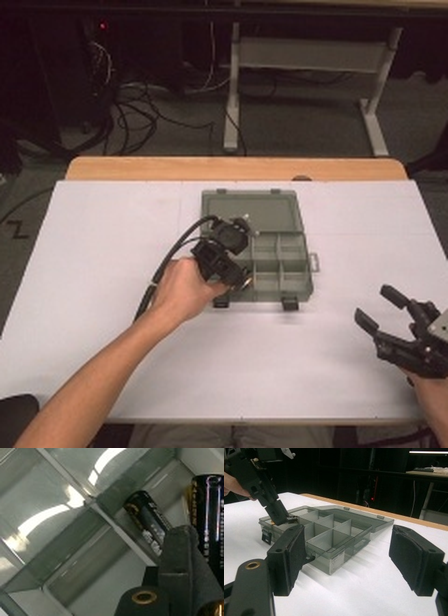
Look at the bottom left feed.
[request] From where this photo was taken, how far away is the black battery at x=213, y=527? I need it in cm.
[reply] 8.6 centimetres
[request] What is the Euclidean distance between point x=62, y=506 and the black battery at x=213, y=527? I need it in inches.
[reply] 3.7 inches
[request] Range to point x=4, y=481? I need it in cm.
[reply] 16.8 centimetres
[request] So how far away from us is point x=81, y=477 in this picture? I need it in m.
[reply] 0.162 metres
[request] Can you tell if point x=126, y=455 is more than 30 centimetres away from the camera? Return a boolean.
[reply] false
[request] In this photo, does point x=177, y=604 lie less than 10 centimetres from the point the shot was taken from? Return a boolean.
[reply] true
